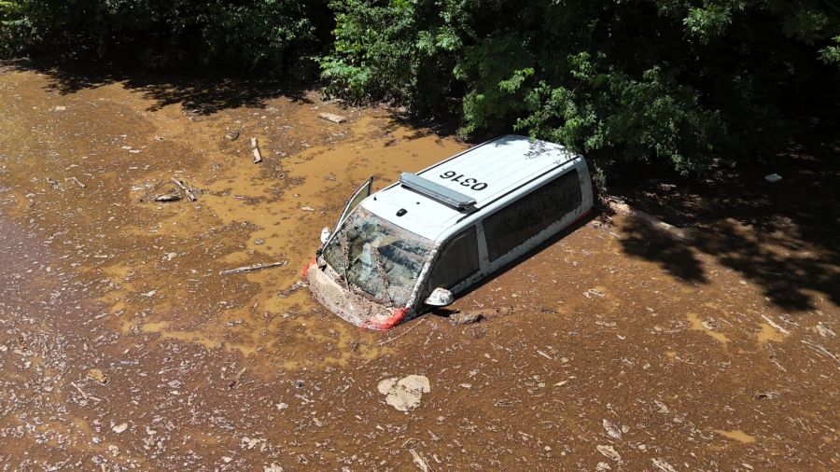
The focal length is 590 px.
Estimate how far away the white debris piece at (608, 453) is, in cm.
569.5
